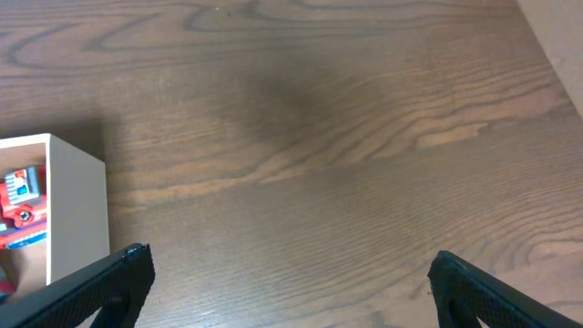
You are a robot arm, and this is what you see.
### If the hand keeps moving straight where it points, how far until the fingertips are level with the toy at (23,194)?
It's 15.9 centimeters.

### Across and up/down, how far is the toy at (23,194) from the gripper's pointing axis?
Go 24.5 centimeters to the left and 6.7 centimeters down.

